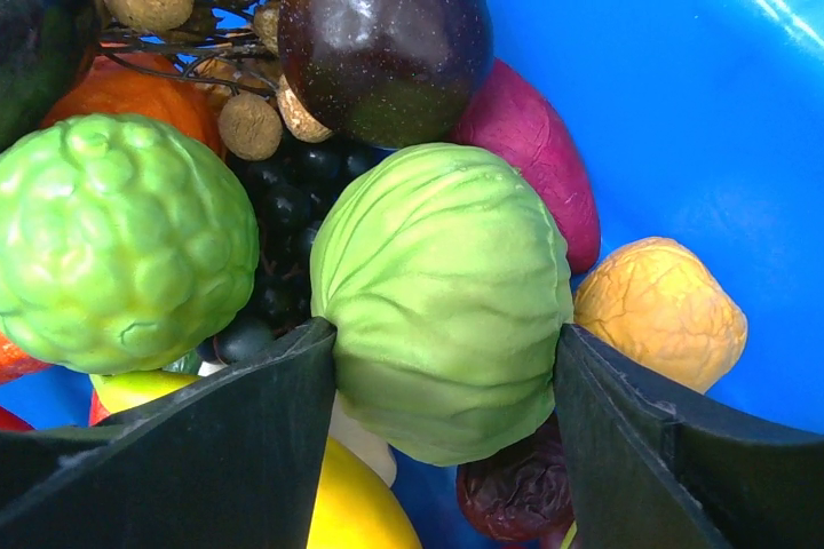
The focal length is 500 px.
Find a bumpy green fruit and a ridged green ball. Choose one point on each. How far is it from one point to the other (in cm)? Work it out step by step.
Bumpy green fruit: at (109, 240), depth ≈ 11.2 cm
Ridged green ball: at (441, 296), depth ≈ 11.9 cm
Gap in the image plane ≈ 7.7 cm
Depth gap = 11.9 − 11.2 = 0.7 cm
Distance = √(gap in the image plane² + depth gap²) = √(7.7² + 0.7²) = 7.7 cm
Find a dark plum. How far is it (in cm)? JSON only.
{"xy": [385, 63], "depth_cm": 13.4}
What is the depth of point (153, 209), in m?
0.118
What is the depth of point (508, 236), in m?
0.124
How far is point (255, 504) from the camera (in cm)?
8.5
